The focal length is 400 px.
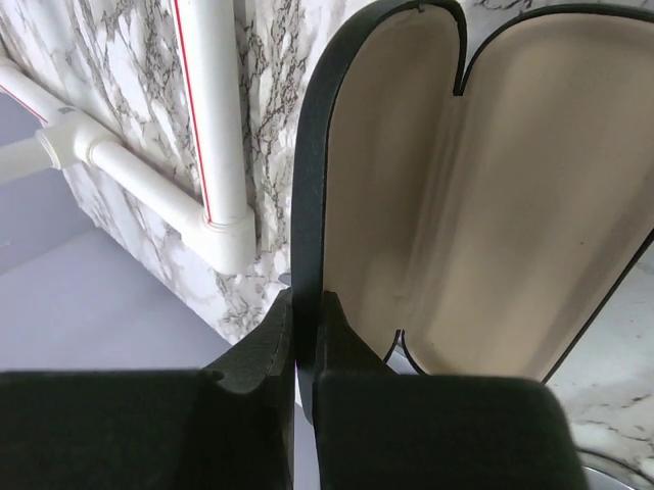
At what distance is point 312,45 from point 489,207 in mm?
96

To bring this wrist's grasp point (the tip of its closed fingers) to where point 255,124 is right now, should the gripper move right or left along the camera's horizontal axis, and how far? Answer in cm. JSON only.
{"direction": "left", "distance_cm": 3.3}

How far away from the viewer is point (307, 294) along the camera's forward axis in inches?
4.35

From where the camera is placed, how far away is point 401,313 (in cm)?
18.2

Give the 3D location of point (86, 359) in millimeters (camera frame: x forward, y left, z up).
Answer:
(468, 288, -130)

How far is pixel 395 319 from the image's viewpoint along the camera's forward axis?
180 millimetres

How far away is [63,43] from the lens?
0.317 meters

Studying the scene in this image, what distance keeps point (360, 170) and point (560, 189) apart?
0.205 ft

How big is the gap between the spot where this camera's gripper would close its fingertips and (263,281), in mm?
162

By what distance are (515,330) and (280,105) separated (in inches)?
5.69

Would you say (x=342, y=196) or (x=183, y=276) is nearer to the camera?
(x=342, y=196)

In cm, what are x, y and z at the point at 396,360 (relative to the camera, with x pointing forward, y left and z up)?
(23.1, -3.8, -6.4)

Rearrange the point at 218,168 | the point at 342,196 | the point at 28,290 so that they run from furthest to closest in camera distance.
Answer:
the point at 28,290
the point at 218,168
the point at 342,196

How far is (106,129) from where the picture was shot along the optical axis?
1.107ft

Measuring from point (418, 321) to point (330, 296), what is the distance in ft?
0.235

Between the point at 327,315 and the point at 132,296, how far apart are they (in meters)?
0.501

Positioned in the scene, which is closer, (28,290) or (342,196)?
(342,196)

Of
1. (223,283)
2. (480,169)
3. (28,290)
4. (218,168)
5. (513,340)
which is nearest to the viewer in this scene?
(480,169)

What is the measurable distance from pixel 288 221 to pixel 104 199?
33.2 cm

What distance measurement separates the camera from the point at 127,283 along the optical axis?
55.2cm

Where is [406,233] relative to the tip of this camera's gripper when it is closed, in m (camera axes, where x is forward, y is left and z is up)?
(0.005, -0.036, 0.025)

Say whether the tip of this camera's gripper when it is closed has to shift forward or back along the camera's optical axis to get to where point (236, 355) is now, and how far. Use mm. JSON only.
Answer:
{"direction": "back", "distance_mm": 62}

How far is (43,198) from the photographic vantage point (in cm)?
54.3

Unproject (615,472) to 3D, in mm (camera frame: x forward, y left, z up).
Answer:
(175, -126, -98)

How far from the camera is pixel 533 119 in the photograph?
117mm

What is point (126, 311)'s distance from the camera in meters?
0.519
